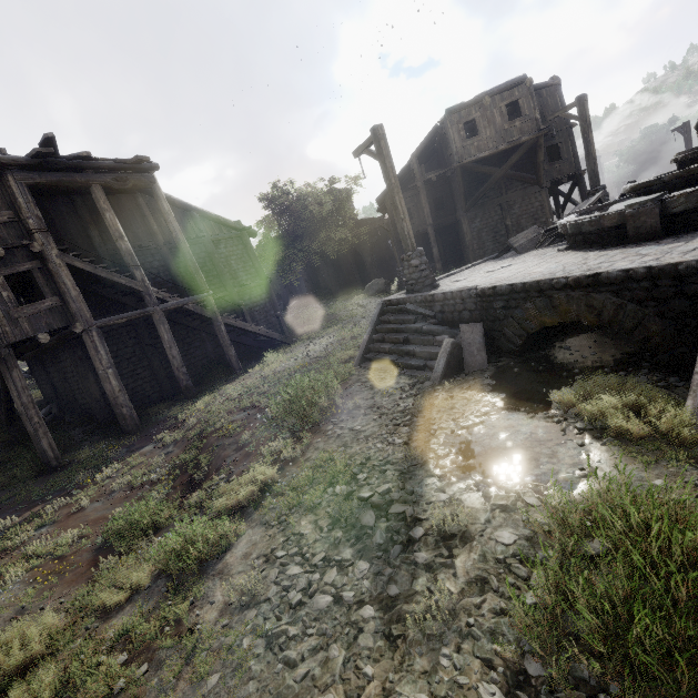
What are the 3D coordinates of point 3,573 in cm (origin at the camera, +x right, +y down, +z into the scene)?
(-625, 406, 645)

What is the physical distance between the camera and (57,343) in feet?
44.4

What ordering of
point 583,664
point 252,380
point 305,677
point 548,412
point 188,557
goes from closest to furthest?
point 583,664
point 305,677
point 188,557
point 548,412
point 252,380

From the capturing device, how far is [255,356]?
1863 cm

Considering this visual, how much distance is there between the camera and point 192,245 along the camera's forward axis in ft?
58.1

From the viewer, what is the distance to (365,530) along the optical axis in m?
4.18

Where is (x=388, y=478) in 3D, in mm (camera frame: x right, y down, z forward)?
(562, 1828, 4998)

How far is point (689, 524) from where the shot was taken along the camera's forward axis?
2506mm

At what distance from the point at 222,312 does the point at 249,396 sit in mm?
8275

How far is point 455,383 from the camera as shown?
23.6 ft

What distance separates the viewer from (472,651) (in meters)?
2.64

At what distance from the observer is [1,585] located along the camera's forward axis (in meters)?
6.26

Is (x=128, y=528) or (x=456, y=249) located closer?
(x=128, y=528)

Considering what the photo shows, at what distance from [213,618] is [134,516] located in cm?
397

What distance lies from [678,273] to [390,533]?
5088 mm

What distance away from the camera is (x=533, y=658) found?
2.37 metres

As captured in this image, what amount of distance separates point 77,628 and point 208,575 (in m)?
1.63

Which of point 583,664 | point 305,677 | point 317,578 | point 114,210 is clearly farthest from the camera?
point 114,210

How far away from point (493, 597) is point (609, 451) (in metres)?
2.34

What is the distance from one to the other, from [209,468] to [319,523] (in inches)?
182

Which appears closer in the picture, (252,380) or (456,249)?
(252,380)

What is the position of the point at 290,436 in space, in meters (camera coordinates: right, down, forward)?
(-1.21, 1.80, 7.29)

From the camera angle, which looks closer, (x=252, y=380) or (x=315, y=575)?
(x=315, y=575)
